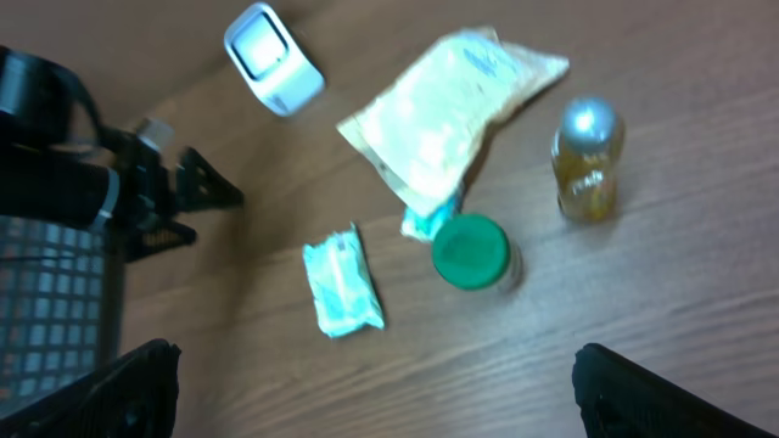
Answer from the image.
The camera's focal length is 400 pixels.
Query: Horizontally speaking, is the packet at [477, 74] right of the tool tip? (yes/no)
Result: yes
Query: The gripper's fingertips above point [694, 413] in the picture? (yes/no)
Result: yes
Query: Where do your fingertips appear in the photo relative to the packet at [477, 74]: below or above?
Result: below
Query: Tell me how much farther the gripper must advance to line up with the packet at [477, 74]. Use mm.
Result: 377 mm
